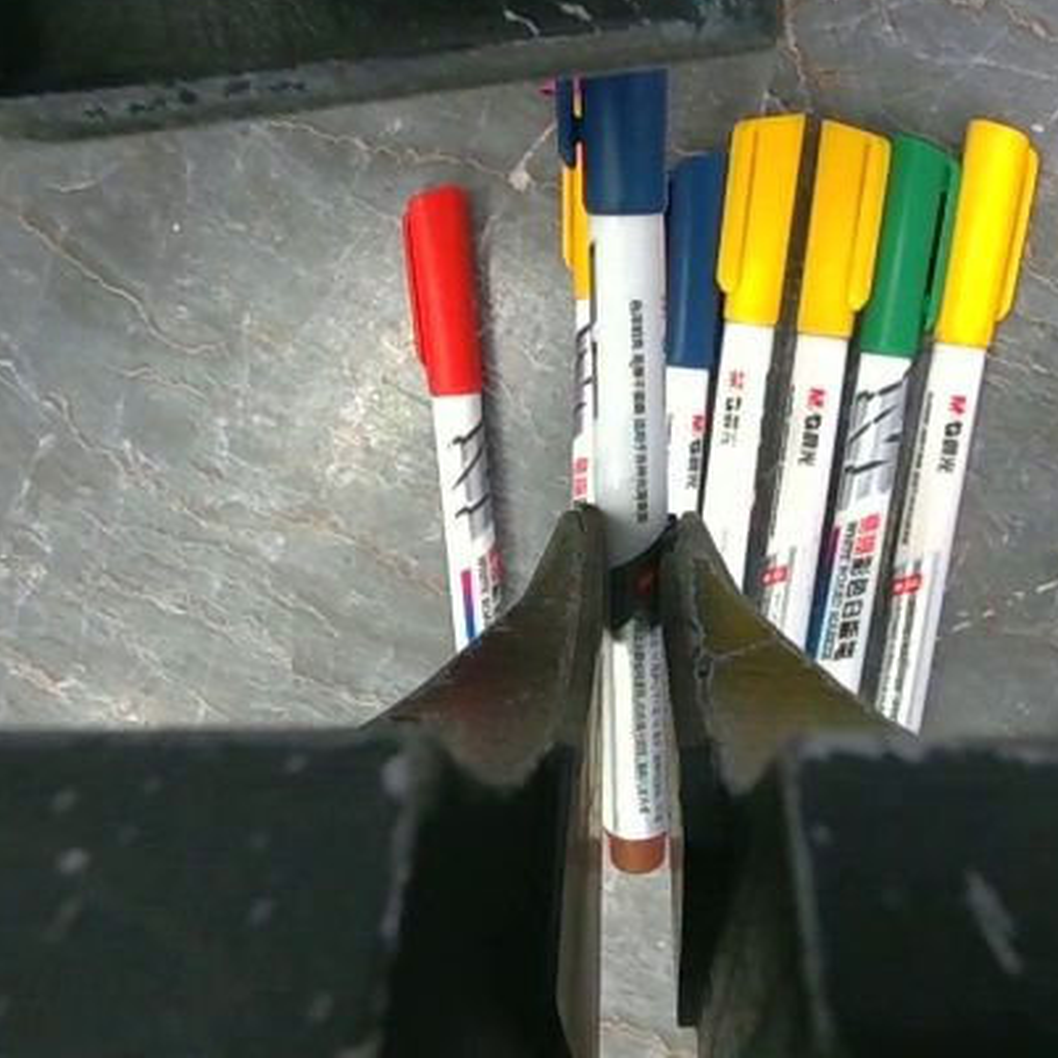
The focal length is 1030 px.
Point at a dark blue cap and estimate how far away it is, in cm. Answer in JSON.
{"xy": [627, 140], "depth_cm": 12.7}
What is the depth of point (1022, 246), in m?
0.20
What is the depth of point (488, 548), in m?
0.21
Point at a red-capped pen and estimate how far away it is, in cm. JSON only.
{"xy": [443, 359], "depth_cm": 20.7}
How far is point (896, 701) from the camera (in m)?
0.20
